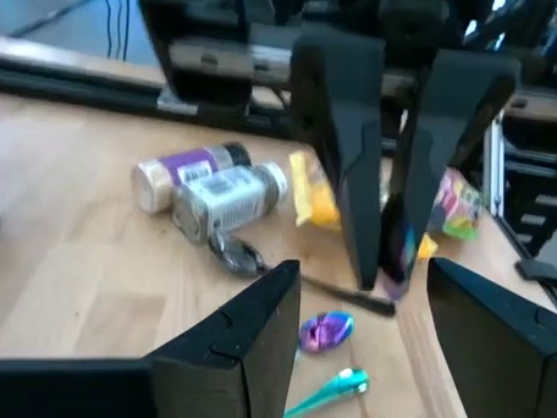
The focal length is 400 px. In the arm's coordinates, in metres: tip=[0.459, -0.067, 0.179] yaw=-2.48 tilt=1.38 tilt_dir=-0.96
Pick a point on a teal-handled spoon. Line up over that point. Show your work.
Teal-handled spoon: at (349, 385)
Where the gripper would land: (355, 285)
Offset right in the picture ≈ 0.048 m
Offset up in the picture ≈ 0.080 m (measured parallel to the ground, though from here the point appears below the landing spot)
Picture right, in the arm's axes = (cos(yaw), sin(yaw)) = (cos(-2.48), sin(-2.48)) = (-0.789, -0.614)
Picture up, in the arm's axes = (-sin(yaw), cos(yaw)) = (0.614, -0.789)
Move = offset right × picture right + offset up × picture up = 0.048 × (-0.789, -0.614) + 0.080 × (0.614, -0.789) = (0.011, -0.093) m
Goal = tip + move = (0.459, -0.067) + (0.011, -0.093) = (0.470, -0.160) m
Distance to move = √(0.011² + (-0.093)²) = 0.094 m
Lined up before the move (within 0.02 m)? 0.094 ≥ 0.02, so no
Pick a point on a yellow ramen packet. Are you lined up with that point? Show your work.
Yellow ramen packet: at (314, 205)
Where the gripper would land: (355, 285)
Offset right in the picture ≈ 0.007 m (measured parallel to the ground, though from here the point appears left of the landing spot)
Offset up in the picture ≈ 0.215 m
Picture right, in the arm's axes = (cos(yaw), sin(yaw)) = (cos(-2.48), sin(-2.48)) = (-0.789, -0.614)
Picture up, in the arm's axes = (-sin(yaw), cos(yaw)) = (0.614, -0.789)
Move = offset right × picture right + offset up × picture up = 0.007 × (-0.789, -0.614) + 0.215 × (0.614, -0.789) = (0.126, -0.174) m
Goal = tip + move = (0.459, -0.067) + (0.126, -0.174) = (0.585, -0.241) m
Distance to move = √(0.126² + (-0.174)²) = 0.215 m
Lined up (within 0.02 m)? 0.215 ≥ 0.02, so no
